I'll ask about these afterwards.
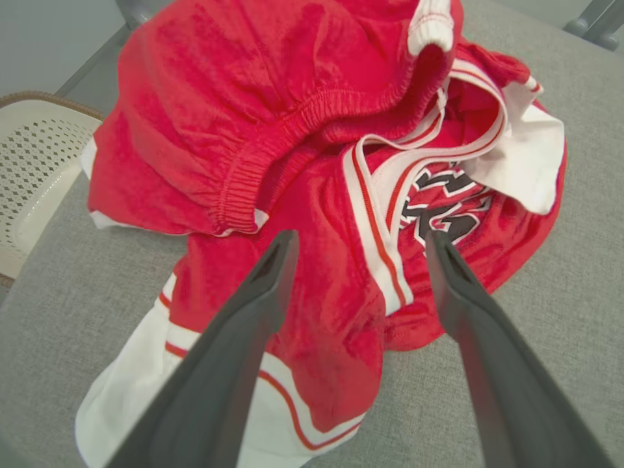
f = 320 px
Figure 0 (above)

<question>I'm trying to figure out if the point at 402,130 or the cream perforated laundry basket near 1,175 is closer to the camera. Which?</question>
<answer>The point at 402,130</answer>
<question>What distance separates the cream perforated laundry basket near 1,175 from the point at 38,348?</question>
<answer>Roughly 48.9 cm</answer>
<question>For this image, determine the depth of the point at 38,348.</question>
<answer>Roughly 19.8 cm</answer>
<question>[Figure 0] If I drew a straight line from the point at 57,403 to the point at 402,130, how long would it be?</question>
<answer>Roughly 24.4 cm</answer>
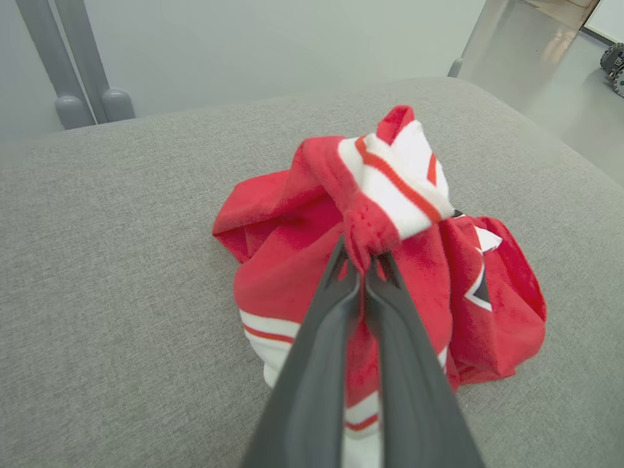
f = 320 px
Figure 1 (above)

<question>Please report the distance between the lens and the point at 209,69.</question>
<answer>Roughly 61.0 cm</answer>
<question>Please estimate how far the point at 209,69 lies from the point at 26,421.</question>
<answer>Roughly 60.4 cm</answer>
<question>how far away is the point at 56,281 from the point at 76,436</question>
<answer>Roughly 9.1 cm</answer>
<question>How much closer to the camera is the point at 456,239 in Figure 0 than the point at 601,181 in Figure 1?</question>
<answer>23.9 cm</answer>
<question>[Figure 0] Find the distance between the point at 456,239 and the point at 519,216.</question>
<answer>Roughly 4.6 cm</answer>
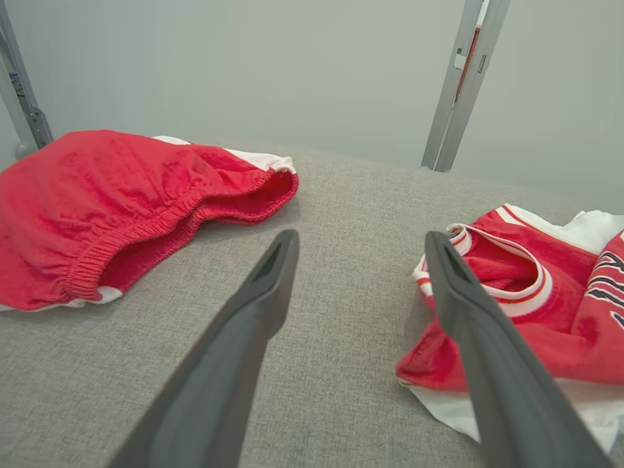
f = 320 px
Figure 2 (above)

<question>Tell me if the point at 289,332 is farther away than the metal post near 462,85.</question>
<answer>No</answer>
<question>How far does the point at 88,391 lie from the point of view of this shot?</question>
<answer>Roughly 18.4 cm</answer>
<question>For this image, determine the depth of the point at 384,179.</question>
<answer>Roughly 39.0 cm</answer>
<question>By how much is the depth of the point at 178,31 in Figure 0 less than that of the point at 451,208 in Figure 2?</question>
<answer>17.0 cm</answer>
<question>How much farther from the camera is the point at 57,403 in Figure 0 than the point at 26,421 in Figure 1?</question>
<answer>2.5 cm</answer>
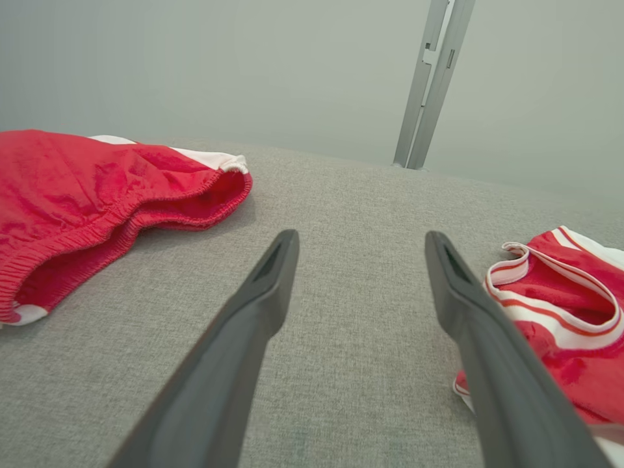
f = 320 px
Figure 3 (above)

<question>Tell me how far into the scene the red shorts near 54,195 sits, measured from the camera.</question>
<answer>Roughly 22.9 cm</answer>
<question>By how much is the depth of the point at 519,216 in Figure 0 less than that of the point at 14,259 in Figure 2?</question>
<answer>3.5 cm</answer>
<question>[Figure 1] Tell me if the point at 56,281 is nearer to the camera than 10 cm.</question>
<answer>No</answer>
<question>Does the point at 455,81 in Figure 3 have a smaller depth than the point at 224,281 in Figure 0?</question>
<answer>No</answer>
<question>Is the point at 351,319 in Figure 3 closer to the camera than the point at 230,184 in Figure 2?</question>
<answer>Yes</answer>
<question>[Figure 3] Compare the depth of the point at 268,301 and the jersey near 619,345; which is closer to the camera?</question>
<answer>The point at 268,301</answer>
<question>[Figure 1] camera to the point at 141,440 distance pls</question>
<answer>Roughly 16.4 cm</answer>
